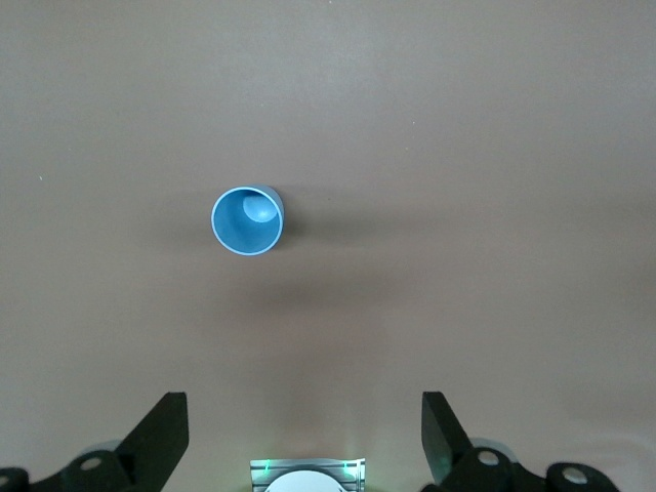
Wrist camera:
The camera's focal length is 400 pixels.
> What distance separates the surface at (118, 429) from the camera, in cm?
66.4 centimetres
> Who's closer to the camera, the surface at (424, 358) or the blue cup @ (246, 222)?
The blue cup @ (246, 222)
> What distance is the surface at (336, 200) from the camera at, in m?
0.543 metres
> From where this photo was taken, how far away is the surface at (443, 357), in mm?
629 millimetres
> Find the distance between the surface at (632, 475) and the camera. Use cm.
72.3 centimetres
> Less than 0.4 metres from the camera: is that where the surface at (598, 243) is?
No
